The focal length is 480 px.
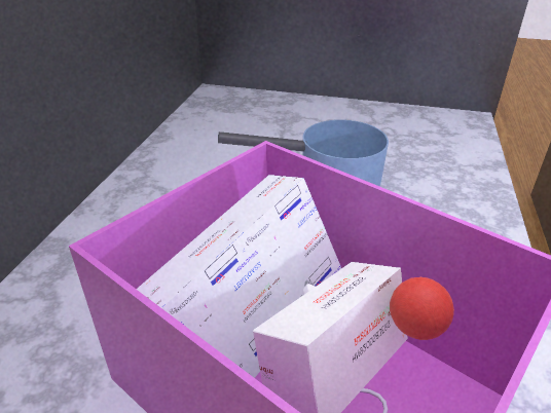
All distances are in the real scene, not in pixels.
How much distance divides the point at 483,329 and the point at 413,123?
2.506 ft

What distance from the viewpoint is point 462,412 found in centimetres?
56.7

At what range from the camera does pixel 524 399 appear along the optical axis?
584 mm

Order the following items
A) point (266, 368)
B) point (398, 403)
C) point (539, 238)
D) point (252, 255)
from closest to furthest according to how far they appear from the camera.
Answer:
1. point (266, 368)
2. point (252, 255)
3. point (398, 403)
4. point (539, 238)

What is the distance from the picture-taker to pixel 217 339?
0.490m

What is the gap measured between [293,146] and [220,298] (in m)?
0.498

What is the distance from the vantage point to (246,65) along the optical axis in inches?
54.16

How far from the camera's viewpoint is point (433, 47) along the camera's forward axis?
1226 millimetres

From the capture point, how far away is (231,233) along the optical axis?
1.664ft

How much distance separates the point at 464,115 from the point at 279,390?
3.470 ft

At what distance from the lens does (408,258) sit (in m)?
0.585

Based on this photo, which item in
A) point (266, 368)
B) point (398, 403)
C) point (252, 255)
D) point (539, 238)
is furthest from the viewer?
point (539, 238)

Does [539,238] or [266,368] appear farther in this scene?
[539,238]

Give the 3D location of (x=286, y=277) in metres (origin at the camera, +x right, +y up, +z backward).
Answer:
(0.012, -0.082, -0.549)

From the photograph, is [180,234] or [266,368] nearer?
[266,368]

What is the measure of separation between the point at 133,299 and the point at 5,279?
1.442 ft

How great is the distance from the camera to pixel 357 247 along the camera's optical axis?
2.083ft

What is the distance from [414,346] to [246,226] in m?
0.310

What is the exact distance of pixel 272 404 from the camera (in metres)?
0.341

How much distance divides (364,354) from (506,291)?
0.181m

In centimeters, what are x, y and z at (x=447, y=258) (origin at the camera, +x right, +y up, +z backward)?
(19.8, -6.0, -54.7)

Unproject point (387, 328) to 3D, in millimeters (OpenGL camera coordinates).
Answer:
(116, -127, -496)
